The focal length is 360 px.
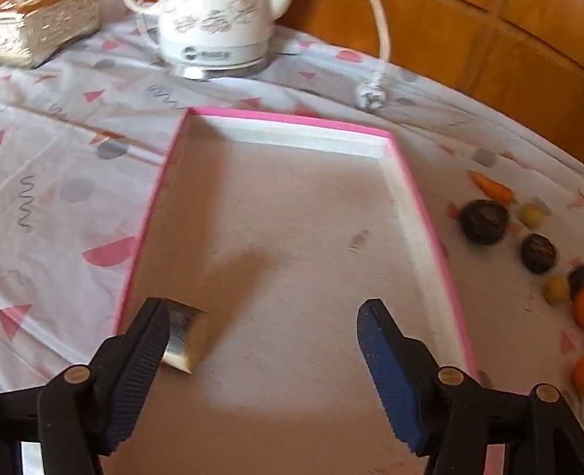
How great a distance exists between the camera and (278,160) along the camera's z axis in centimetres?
30.1

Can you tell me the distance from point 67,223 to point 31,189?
2.29 inches

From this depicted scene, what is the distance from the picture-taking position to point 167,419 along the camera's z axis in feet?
0.509

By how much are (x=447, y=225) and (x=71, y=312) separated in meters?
0.298

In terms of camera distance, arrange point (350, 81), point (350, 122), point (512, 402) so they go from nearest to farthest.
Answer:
point (512, 402) < point (350, 122) < point (350, 81)

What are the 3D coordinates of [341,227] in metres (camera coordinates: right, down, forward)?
(0.036, -0.007, 0.264)

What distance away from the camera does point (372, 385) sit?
0.618 feet

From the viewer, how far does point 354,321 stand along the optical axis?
21.5 cm

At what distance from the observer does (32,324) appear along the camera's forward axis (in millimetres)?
167

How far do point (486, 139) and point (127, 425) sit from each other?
49.7cm

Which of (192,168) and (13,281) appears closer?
(13,281)

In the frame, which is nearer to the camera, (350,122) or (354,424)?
(354,424)

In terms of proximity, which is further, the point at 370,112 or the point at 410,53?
the point at 410,53

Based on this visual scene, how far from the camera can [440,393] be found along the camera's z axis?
74 millimetres

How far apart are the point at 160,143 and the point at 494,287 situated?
1.037ft

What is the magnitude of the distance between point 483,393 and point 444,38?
1.639 feet

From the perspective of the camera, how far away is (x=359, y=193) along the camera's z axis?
0.958 ft

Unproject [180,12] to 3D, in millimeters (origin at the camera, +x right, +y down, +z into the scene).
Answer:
(-123, -254, 332)

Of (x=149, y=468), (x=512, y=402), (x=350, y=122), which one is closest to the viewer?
(x=512, y=402)

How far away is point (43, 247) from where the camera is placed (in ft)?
0.667

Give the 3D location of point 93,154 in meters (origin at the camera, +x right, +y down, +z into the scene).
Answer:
(-0.174, -0.071, 0.273)

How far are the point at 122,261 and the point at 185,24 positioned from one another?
0.288 meters

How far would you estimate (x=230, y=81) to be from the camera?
1.249 ft
